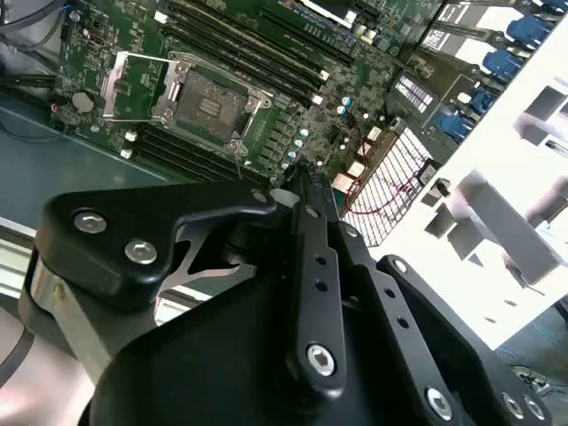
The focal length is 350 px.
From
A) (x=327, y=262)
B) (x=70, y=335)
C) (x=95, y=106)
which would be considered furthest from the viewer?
(x=95, y=106)

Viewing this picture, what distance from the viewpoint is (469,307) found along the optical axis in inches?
19.61

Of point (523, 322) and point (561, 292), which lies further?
point (523, 322)

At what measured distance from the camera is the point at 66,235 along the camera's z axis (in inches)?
2.77

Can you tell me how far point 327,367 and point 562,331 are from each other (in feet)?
7.227

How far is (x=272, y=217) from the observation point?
0.119 m

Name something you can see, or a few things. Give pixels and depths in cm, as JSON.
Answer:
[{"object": "mobo", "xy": [293, 98], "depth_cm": 33.2}, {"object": "socket", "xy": [209, 102], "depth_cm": 33.6}]

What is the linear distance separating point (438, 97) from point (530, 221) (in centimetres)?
27.8

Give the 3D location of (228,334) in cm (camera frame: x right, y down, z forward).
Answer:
(-1.1, 2.5, 7.0)

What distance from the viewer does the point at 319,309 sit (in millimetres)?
77

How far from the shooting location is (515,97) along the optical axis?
0.181 meters

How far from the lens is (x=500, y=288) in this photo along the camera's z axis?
0.477 m

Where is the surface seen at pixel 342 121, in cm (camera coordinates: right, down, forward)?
(5.8, -8.7, 34.2)

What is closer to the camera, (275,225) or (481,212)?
(275,225)

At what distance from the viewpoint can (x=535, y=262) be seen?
0.289 meters

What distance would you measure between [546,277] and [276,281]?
0.281 meters

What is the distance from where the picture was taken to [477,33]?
0.724 ft

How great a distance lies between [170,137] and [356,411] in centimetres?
33.6
